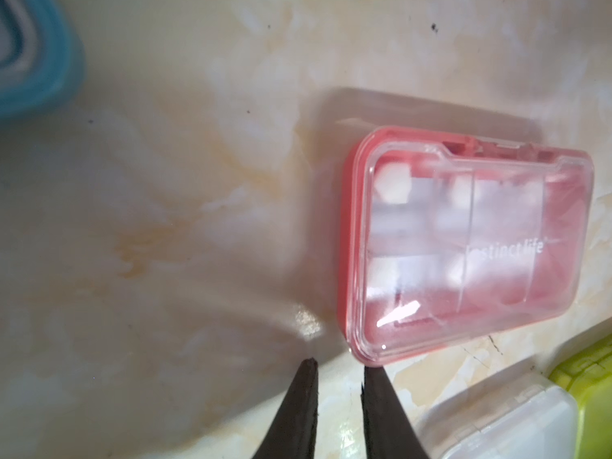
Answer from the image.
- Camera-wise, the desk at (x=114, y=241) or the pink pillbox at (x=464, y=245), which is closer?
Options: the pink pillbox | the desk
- the desk
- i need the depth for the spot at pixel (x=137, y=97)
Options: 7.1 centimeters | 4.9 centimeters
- 7.1 centimeters
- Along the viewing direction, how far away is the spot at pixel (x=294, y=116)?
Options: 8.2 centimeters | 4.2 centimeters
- 8.2 centimeters
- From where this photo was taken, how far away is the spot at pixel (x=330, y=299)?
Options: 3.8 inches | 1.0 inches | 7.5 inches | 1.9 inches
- 3.8 inches
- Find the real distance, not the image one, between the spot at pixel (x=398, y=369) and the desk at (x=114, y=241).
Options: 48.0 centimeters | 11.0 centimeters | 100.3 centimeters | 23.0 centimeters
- 11.0 centimeters
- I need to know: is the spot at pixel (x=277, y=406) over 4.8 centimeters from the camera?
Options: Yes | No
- Yes
